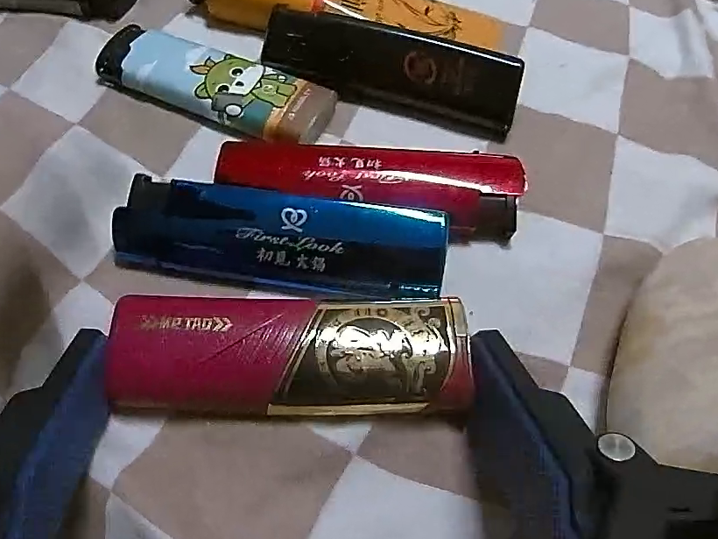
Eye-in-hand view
Input: The black lighter at (459, 84) and the pale stone: which one is nearer to the camera?
[A] the pale stone [B] the black lighter
Output: A
Input: Edge to edge, how wide is the black lighter at (459, 84)?
Output: 24 mm.
Input: What's the spatial distance between the black lighter at (459, 84) and the pale stone at (697, 350)?
[A] 181 mm [B] 97 mm [C] 52 mm
Output: B
